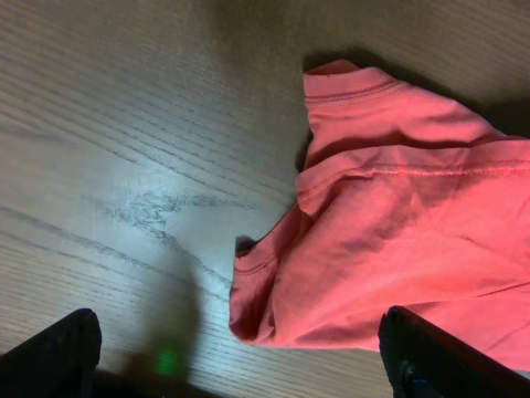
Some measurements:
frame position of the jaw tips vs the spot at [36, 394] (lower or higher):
higher
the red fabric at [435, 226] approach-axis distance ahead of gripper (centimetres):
14.4
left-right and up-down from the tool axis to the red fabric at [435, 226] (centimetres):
right by 13.6 / down by 5.3
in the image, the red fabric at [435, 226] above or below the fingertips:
above
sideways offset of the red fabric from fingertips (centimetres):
right by 13.6
